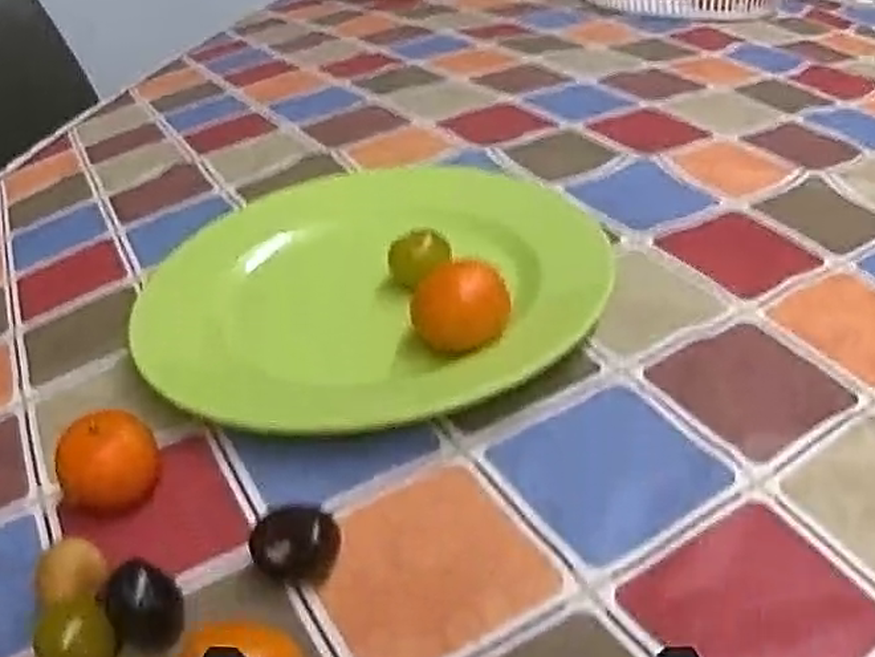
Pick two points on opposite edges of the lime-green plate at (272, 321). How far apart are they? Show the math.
Real size: about 21.5 cm
Edge pixels: (129, 333), (613, 268)
Size in the image = sqrt((613 - 129)^2 + (333 - 268)^2) = 488 px
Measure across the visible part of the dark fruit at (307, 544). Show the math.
Real size: about 2.8 cm
Edge pixels: (250, 539), (339, 548)
Size in the image = sqrt((339 - 250)^2 + (548 - 539)^2) = 89 px
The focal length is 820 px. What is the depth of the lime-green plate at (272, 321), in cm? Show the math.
Depth = focal length * real size / size in the image = 820 * 21.5 / 488 = 36.1 cm
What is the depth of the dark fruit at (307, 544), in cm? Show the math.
Depth = focal length * real size / size in the image = 820 * 2.8 / 89 = 25.8 cm
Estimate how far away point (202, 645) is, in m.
0.210
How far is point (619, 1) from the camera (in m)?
0.792
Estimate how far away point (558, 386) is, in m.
0.317
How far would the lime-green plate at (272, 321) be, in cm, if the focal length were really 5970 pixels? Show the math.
Depth = focal length * real size / size in the image = 5970 * 21.5 / 488 = 263.0 cm
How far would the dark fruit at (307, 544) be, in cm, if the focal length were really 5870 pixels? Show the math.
Depth = focal length * real size / size in the image = 5870 * 2.8 / 89 = 184.7 cm
